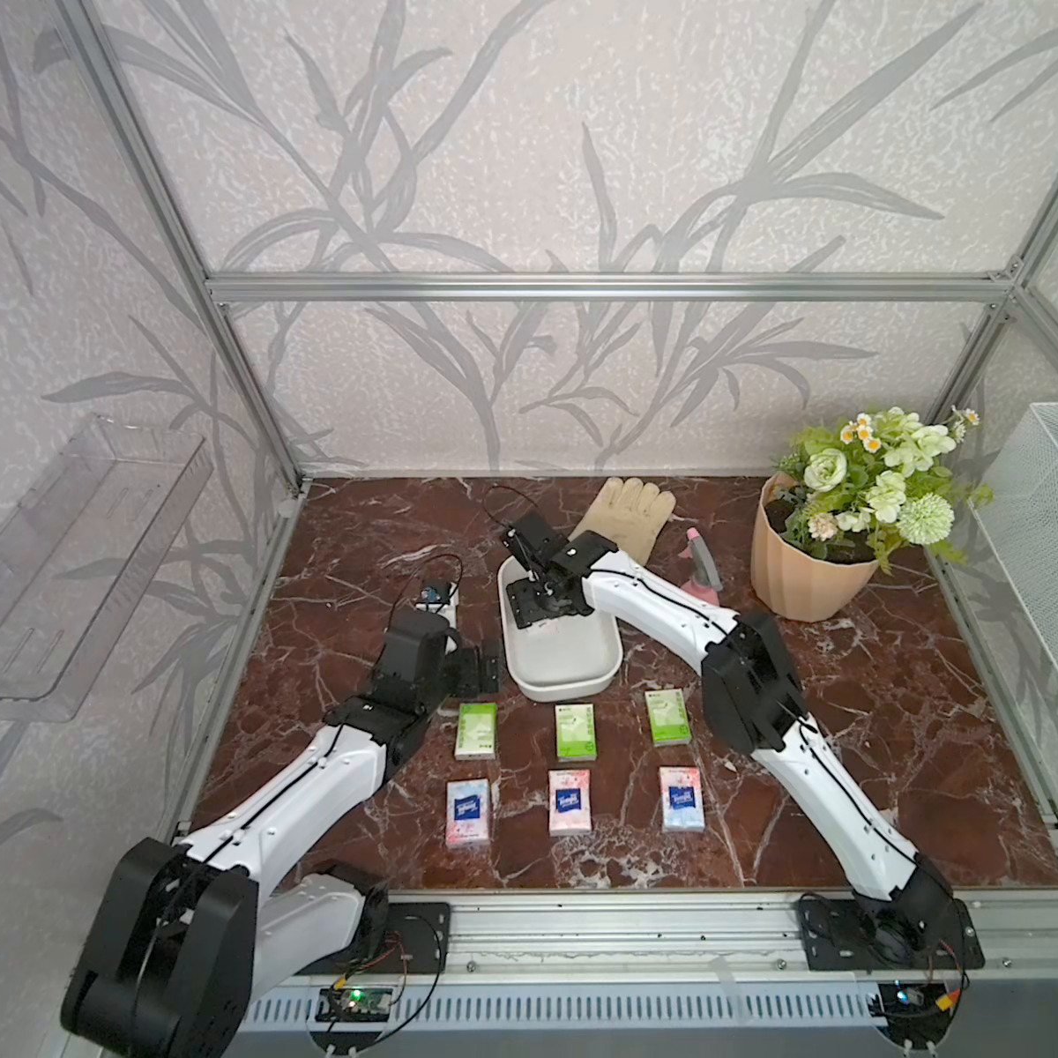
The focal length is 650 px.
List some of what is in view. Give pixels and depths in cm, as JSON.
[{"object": "pink blue Tempo pack", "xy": [468, 801], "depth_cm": 82.4}, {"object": "pink Tempo pack", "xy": [569, 788], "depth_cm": 83.5}, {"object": "aluminium front rail", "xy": [584, 940], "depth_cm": 76.1}, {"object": "terracotta flower pot", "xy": [808, 587], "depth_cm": 92.4}, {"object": "artificial green white flowers", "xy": [832, 495], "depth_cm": 83.9}]
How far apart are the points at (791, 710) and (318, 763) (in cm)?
45.4
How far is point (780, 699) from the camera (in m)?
0.67
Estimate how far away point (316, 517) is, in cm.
117.1
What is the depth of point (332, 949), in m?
0.61
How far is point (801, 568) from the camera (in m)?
0.89
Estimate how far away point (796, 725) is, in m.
0.66
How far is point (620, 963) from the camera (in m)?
0.74
